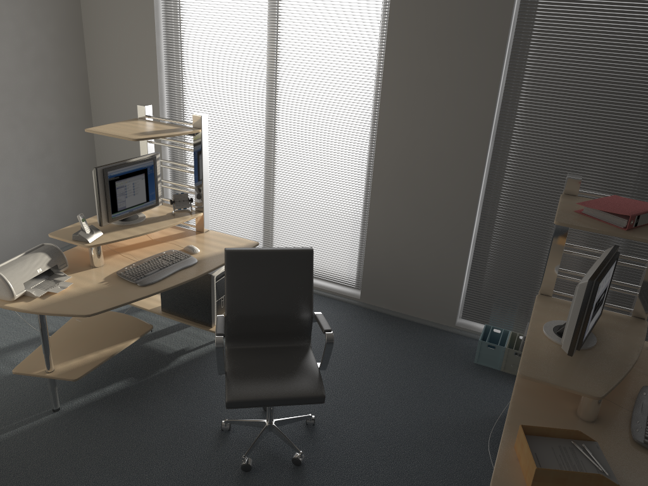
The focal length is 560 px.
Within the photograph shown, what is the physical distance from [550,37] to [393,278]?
6.66 feet

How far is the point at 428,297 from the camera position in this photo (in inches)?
173

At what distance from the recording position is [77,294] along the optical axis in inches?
122

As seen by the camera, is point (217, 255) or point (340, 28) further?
point (340, 28)

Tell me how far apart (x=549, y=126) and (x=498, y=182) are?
1.61 ft

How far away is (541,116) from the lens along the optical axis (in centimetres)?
367

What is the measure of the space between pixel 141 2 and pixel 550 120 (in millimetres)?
3323

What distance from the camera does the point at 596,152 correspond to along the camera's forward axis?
3603 millimetres

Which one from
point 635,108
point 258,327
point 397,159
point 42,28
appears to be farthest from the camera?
point 42,28

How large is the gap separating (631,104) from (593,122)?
23cm

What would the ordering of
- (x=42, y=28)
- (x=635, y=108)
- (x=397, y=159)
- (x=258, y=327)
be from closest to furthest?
(x=258, y=327), (x=635, y=108), (x=397, y=159), (x=42, y=28)

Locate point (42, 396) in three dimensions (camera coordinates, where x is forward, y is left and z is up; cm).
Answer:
(340, 171, -93)

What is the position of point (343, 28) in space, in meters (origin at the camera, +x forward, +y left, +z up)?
(4.14, -0.14, 1.59)

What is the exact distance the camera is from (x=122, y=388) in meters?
3.52

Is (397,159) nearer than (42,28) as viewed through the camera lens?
Yes

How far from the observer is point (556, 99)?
3.60 meters

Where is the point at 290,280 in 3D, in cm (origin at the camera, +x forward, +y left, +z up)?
(308, 19, -20)

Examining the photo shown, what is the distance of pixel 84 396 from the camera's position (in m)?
3.43

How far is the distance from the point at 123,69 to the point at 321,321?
10.6 ft

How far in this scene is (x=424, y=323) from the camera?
445 centimetres

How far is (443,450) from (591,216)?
1.55 meters

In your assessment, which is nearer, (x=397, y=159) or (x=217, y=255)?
(x=217, y=255)

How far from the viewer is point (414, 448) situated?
126 inches
